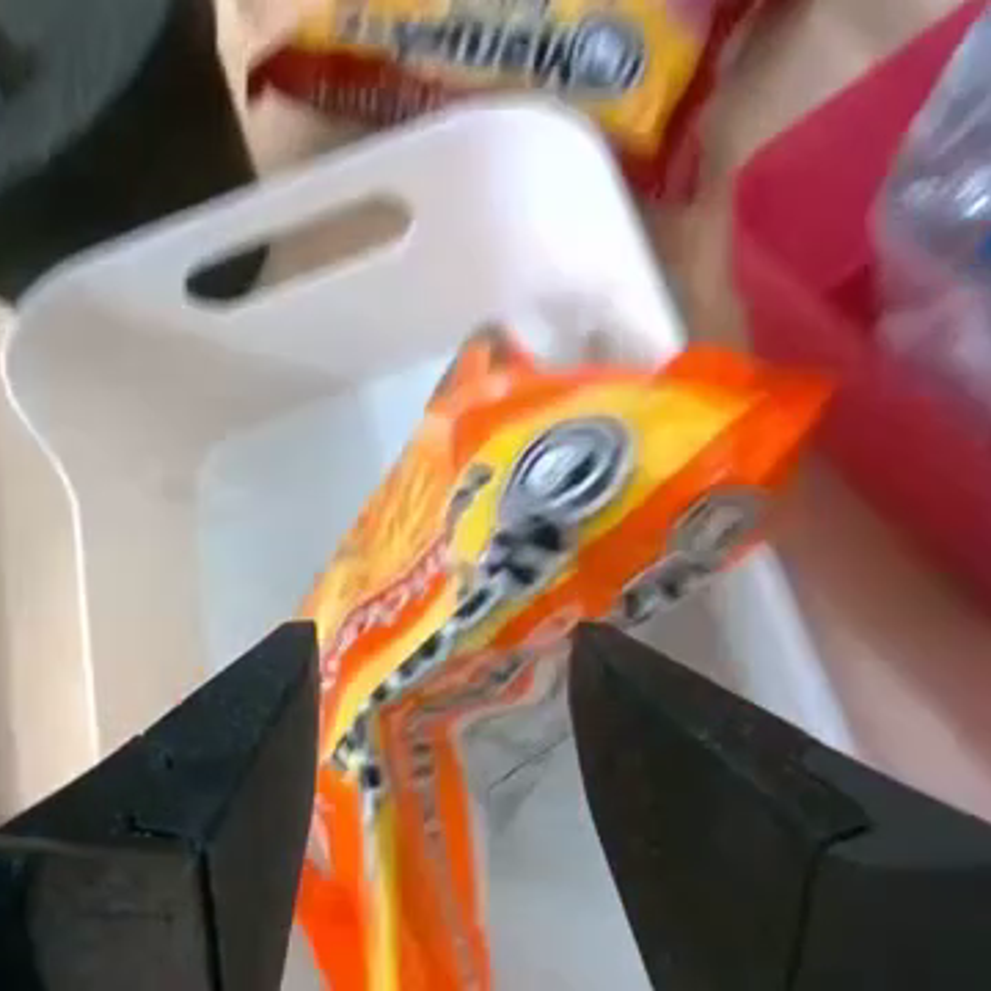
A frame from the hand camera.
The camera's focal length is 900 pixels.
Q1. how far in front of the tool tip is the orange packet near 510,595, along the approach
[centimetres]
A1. 2.0 centimeters

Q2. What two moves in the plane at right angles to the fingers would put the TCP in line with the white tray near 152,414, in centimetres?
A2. left 6.4 centimeters; up 0.0 centimeters

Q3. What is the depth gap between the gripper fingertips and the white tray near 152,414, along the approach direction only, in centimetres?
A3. 12.1 centimeters

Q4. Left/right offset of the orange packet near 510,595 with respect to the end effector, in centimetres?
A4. right 1.1 centimeters

